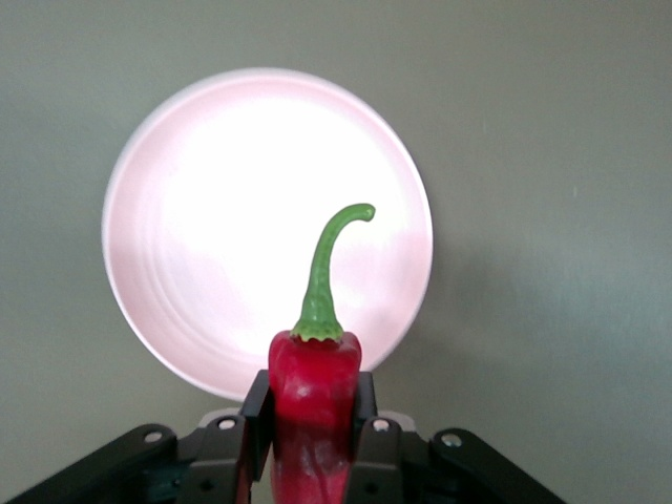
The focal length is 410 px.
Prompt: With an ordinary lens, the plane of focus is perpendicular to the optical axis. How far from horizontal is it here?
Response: Approx. 4°

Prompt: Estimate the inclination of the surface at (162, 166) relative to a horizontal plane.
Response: Approx. 22°

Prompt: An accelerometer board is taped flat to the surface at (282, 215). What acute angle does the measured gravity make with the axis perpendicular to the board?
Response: Approx. 1°

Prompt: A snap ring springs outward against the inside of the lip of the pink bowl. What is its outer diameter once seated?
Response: Approx. 184 mm

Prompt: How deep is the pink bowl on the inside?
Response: Approx. 20 mm

